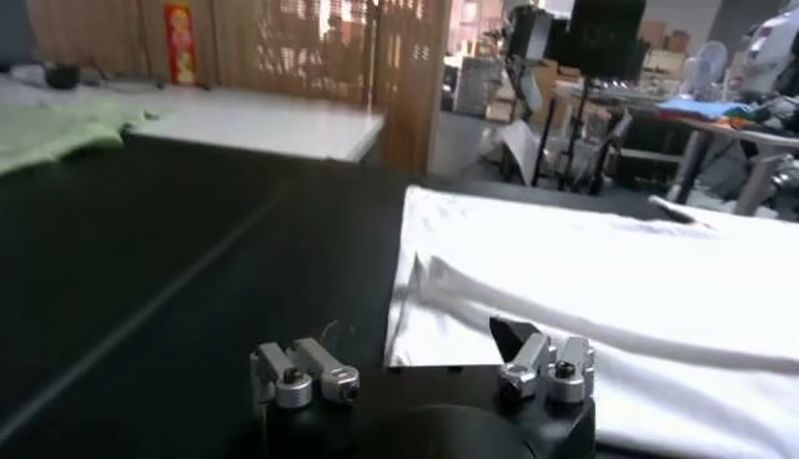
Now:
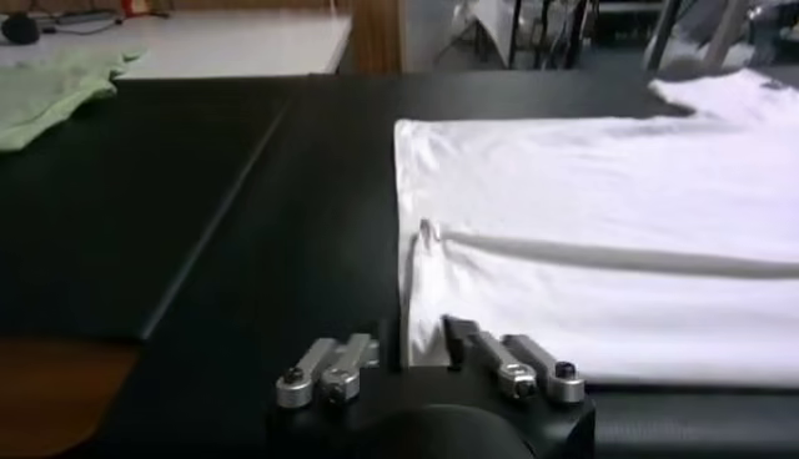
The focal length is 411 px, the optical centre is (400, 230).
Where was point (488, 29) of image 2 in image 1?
[514, 152]
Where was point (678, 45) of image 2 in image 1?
[701, 196]
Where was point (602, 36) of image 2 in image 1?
[623, 178]
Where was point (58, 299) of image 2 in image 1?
out of view
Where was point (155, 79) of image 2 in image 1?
[169, 138]
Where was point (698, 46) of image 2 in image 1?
[722, 201]
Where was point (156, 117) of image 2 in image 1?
[149, 174]
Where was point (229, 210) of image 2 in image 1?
[178, 296]
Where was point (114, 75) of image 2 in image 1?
[126, 127]
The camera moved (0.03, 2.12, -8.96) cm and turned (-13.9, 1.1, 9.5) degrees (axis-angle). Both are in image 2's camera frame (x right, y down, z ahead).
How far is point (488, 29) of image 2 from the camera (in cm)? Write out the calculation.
Match in image 1: (514, 152)
Lens distortion: small
Without the rotation = (514, 152) rotated by (13.9, -1.1, -9.5) degrees = (491, 23)
Shift in y = 23 - 29 = -6 px, too small to triangulate
Estimated depth ~ 295.4 cm
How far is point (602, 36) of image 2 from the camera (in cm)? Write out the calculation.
Match in image 1: (623, 178)
Lens distortion: small
Without the rotation = (623, 178) rotated by (13.9, -1.1, -9.5) degrees = (608, 34)
Shift in x = 608 - 602 = 6 px, too small to triangulate
Estimated depth ~ 358.8 cm
